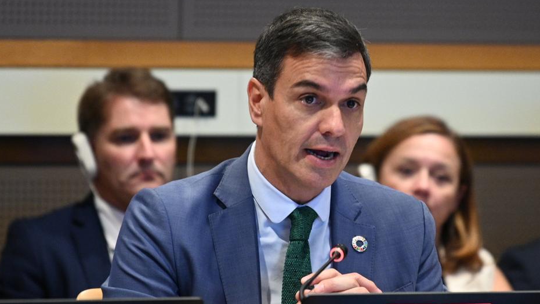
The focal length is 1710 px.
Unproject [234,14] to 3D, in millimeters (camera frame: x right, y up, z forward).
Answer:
(-151, 576, 7202)

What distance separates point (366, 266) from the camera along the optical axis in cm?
400

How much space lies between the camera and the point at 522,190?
25.7ft

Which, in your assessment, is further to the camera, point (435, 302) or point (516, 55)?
point (516, 55)

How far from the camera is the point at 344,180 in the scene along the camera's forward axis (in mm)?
4368

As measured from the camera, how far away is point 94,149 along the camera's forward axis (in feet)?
21.8

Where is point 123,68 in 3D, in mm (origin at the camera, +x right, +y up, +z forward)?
(-582, 332, 6840)

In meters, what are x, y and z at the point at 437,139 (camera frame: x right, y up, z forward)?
(0.65, 0.05, 6.67)

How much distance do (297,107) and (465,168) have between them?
3025mm

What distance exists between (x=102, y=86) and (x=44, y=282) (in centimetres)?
94

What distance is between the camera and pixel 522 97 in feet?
24.7

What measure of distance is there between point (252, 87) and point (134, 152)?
95.6 inches

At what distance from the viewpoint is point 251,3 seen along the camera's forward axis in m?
7.22

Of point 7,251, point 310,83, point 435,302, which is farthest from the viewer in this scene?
point 7,251

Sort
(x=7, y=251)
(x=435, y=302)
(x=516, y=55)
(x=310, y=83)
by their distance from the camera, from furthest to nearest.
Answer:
(x=516, y=55)
(x=7, y=251)
(x=310, y=83)
(x=435, y=302)

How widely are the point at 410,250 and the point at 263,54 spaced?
600mm

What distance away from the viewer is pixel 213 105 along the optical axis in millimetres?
7213

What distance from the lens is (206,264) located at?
389 centimetres

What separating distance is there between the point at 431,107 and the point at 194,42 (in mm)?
1086

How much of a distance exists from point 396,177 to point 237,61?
959mm

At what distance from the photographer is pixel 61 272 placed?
6042mm

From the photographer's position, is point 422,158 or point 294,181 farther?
point 422,158

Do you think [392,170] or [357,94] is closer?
[357,94]
